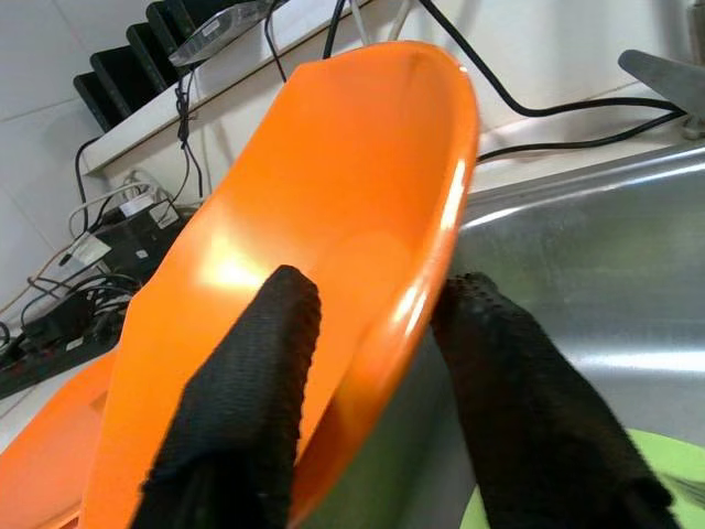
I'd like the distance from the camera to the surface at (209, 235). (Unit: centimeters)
24.2 centimeters.
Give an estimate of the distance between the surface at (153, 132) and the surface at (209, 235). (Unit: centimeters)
52.0 centimeters.
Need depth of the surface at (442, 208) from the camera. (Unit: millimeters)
80 millimeters.
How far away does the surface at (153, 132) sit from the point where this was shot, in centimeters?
67.4 centimeters.
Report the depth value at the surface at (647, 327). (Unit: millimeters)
351 millimeters.
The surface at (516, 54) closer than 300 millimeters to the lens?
No.
